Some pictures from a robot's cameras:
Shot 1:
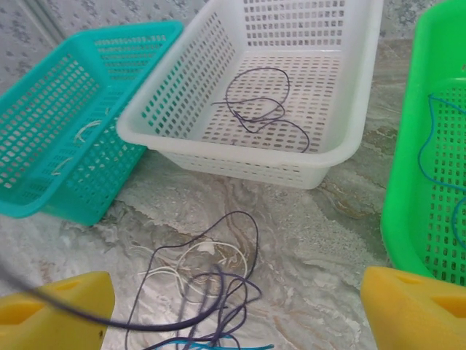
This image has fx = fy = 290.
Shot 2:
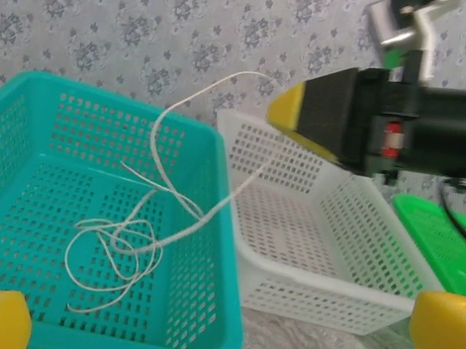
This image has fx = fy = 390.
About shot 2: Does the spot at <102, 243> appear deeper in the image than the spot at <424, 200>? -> no
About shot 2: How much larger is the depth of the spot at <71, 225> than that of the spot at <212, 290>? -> It's 11.0 cm farther away.
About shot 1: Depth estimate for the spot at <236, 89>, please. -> It's about 47.3 cm away.
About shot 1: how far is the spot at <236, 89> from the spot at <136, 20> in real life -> Roughly 33.2 cm in a straight line.
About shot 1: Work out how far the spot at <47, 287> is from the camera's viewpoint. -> Estimated at 7.9 cm.
